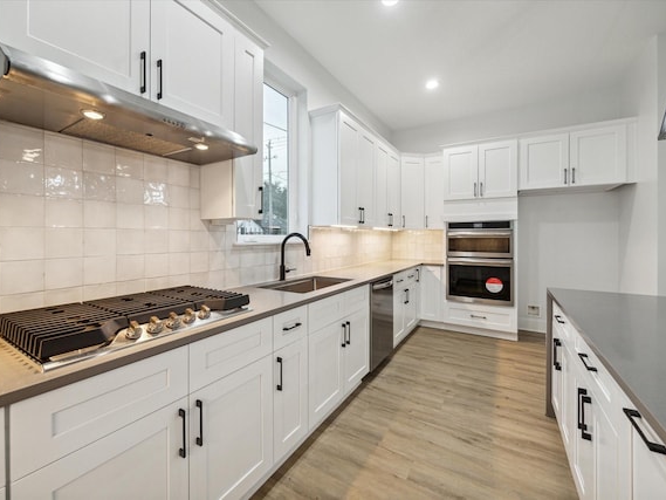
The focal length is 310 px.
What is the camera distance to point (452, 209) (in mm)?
4189

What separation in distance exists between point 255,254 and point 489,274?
3020 mm

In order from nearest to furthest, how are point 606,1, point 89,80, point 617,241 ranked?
point 89,80
point 606,1
point 617,241

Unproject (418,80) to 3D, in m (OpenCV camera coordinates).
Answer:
(0.96, -1.93, 3.54)

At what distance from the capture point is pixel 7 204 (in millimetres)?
1136

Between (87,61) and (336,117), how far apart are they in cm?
204

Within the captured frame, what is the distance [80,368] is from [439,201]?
437 cm

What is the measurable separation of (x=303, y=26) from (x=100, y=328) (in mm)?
2754

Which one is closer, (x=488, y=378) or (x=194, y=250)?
(x=194, y=250)

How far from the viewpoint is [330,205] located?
289 centimetres

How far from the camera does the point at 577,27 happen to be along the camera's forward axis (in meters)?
2.71

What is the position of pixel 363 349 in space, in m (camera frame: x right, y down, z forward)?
(0.25, 0.84, 2.60)

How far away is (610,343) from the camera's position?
113 centimetres

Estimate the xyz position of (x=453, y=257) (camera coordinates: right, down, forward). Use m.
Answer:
(1.57, 0.09, 4.11)

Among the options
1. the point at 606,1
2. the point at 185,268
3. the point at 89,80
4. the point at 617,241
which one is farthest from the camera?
the point at 617,241

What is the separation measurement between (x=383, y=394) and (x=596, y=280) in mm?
3308

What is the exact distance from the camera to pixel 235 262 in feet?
7.03

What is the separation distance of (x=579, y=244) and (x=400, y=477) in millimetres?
3856

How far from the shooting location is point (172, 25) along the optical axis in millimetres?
1401

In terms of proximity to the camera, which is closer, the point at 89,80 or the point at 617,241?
the point at 89,80

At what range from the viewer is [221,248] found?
2.03 metres

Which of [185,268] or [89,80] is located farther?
[185,268]

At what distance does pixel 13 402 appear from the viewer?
0.69 meters
